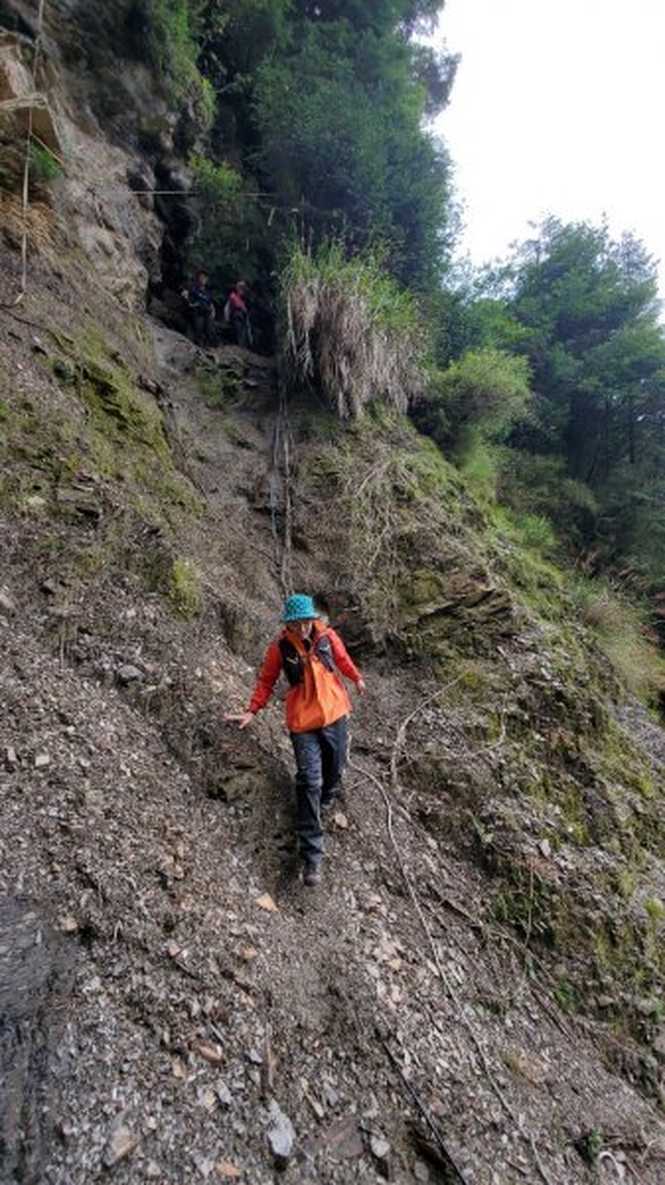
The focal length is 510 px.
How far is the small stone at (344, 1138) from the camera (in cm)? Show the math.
Edge pixels: (320, 1140), (362, 1140)
True span ≈ 18.2 cm
Span in pixels = 362 - 320 = 42 px
Distance from the camera = focal length × true span / span in pixels = 510 × 18.2 / 42 = 221.0 cm
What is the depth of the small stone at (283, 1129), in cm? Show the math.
Edge pixels: (278, 1104), (276, 1165)
True span ≈ 24.6 cm
Span in pixels = √((278 - 276)² + (1165 - 1104)²) = 61 px
Distance from the camera = focal length × true span / span in pixels = 510 × 24.6 / 61 = 205.7 cm
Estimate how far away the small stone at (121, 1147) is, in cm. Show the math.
Edge pixels: (134, 1133), (103, 1164)
True span ≈ 15.5 cm
Span in pixels = √((134 - 103)² + (1164 - 1133)²) = 44 px
Distance from the camera = focal length × true span / span in pixels = 510 × 15.5 / 44 = 179.7 cm
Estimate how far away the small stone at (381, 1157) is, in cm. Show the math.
Edge pixels: (379, 1135), (384, 1179)
True span ≈ 18.7 cm
Span in pixels = √((384 - 379)² + (1179 - 1135)²) = 44 px
Distance from the camera = focal length × true span / span in pixels = 510 × 18.7 / 44 = 216.8 cm
